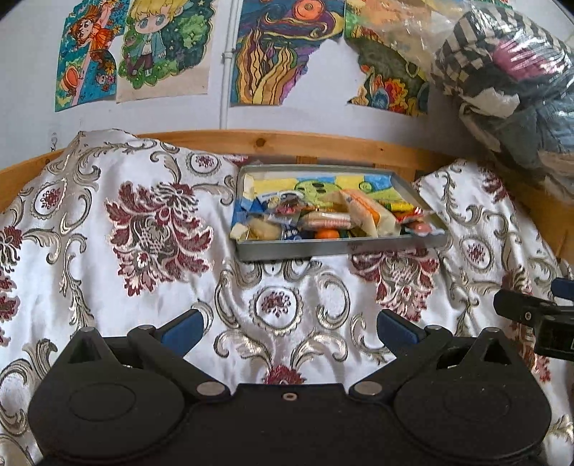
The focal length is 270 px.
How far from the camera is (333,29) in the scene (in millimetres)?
492

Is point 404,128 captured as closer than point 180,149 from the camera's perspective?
No

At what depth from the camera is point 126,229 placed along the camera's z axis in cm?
28.9

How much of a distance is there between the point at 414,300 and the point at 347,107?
0.489 meters

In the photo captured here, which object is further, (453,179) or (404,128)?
(404,128)

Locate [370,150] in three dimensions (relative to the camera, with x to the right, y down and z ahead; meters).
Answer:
(0.186, -0.226, 0.577)

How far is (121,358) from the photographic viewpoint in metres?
0.077

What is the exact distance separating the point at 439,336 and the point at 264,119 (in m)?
0.619

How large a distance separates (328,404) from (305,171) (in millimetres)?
551

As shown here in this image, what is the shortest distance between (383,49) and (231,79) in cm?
39.0

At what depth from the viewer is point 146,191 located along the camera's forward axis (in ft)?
1.102

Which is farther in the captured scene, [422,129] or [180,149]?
[422,129]

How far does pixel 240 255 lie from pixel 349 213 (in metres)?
0.167

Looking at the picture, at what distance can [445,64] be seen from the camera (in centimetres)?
37.0

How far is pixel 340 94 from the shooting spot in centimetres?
57.4

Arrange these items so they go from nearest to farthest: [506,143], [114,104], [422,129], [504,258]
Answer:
[504,258]
[506,143]
[114,104]
[422,129]

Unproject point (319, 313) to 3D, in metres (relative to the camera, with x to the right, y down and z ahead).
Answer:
(0.035, 0.078, 0.312)

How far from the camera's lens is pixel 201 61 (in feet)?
1.645

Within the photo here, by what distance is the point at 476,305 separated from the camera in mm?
317

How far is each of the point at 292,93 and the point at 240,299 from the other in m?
0.505

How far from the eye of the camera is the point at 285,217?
400mm

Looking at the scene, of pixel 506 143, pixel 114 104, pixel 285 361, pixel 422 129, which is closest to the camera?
pixel 285 361

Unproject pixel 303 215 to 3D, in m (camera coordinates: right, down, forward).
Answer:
(0.020, -0.047, 0.400)
